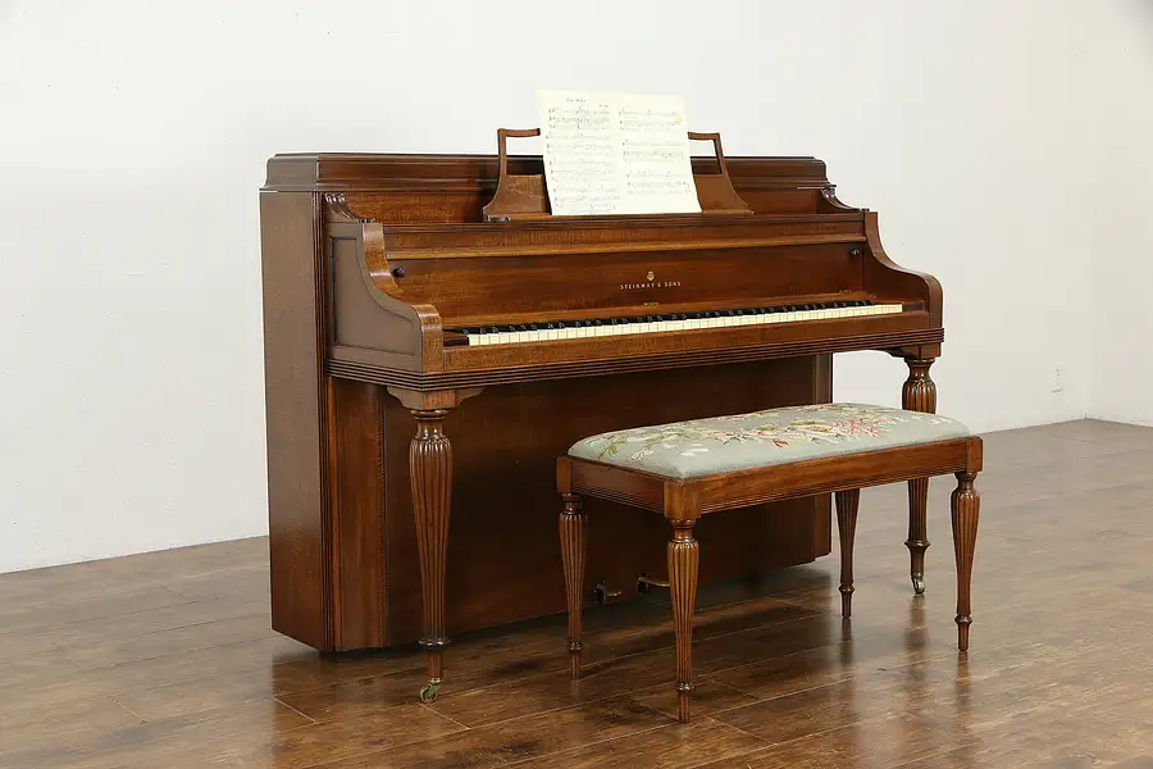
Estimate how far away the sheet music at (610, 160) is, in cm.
362.3
